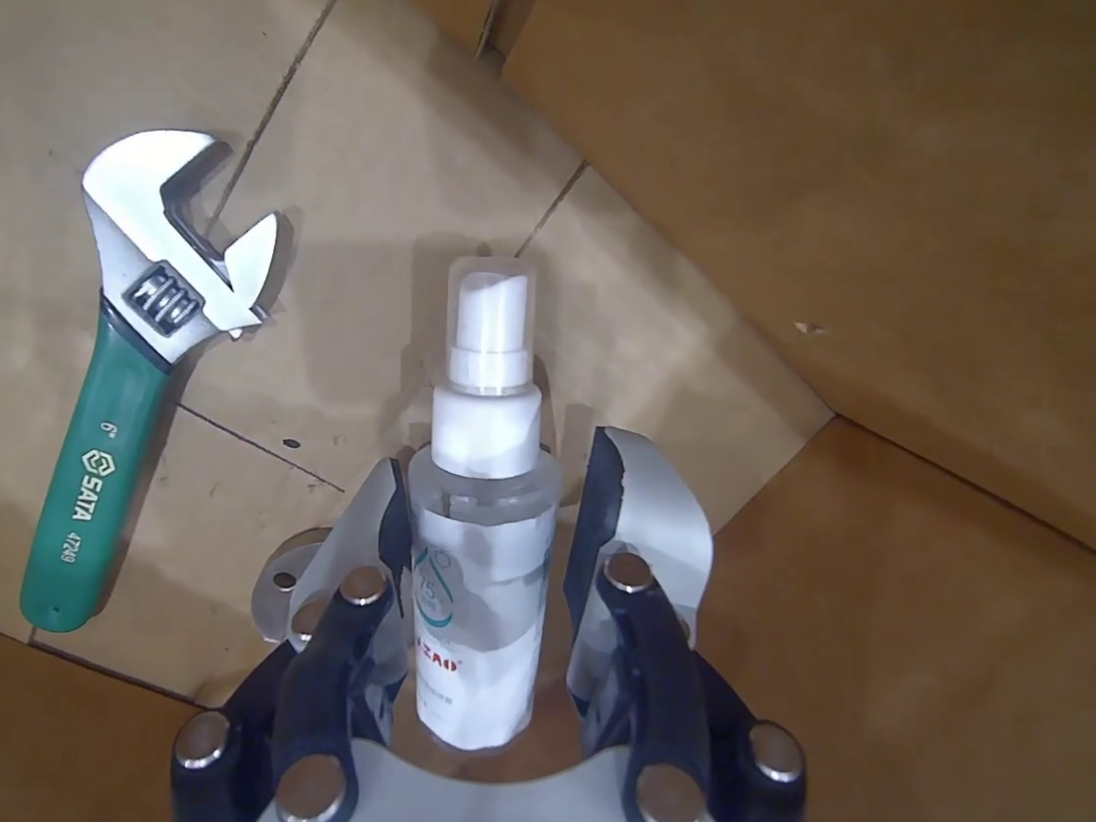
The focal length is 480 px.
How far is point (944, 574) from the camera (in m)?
0.104
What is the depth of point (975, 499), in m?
0.106
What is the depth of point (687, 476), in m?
0.155
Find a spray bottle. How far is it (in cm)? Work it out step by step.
Position in the image: (482, 487)
Endpoints: (412, 505), (558, 500)
Size in the image = √((558 - 412)² + (505 - 500)²) = 146 px
Real size ≈ 3.3 cm
Distance from the camera = focal length · real size / size in the image = 480 · 3.3 / 146 = 10.8 cm
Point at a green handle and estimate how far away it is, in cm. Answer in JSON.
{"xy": [117, 411], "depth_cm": 11.9}
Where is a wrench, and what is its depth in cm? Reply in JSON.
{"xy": [169, 291], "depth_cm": 10.8}
